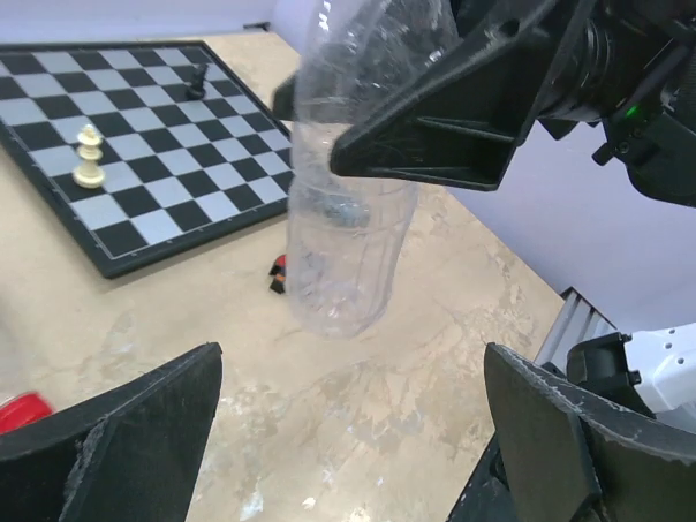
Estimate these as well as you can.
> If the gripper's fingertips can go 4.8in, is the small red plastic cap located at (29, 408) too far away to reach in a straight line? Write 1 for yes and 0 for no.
1
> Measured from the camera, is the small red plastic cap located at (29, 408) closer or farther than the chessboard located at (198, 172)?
closer
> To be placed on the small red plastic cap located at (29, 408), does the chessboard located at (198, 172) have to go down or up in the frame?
down
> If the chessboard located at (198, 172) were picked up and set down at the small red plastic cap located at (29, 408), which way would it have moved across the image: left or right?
left
